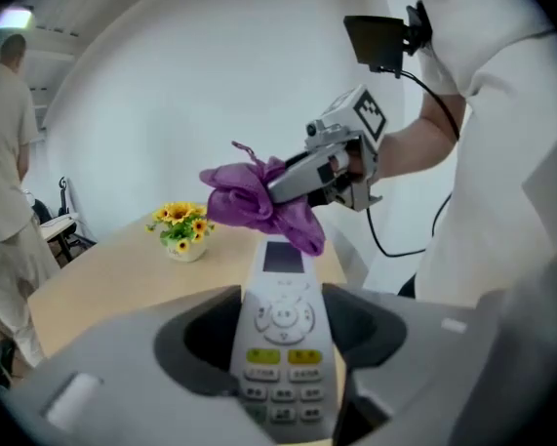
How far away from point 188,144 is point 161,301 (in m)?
0.820

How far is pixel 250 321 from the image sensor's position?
0.092 meters

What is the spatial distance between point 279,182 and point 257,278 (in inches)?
3.78

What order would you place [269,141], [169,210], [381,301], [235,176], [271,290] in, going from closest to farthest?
[381,301] < [271,290] < [235,176] < [169,210] < [269,141]

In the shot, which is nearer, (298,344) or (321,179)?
(298,344)

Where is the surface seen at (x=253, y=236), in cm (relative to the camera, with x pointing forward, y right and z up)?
(51.1, -8.9, -4.9)

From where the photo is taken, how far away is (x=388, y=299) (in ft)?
0.237

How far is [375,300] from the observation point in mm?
75

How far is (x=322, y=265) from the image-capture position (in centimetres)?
37.6

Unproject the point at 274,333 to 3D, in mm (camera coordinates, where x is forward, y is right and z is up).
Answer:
(85, -2, -73)

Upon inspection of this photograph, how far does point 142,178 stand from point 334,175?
1271 millimetres

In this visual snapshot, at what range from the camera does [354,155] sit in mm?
161

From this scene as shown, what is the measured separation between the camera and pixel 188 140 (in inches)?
27.22

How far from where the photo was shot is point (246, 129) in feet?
2.170

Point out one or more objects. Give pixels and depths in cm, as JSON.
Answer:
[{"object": "white remote control", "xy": [284, 334], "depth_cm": 8.5}, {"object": "cloth", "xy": [259, 201], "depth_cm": 15.1}]

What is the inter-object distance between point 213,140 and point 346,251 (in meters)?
1.033

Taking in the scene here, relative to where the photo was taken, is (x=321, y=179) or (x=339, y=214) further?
(x=339, y=214)

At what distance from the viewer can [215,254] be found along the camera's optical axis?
417 millimetres
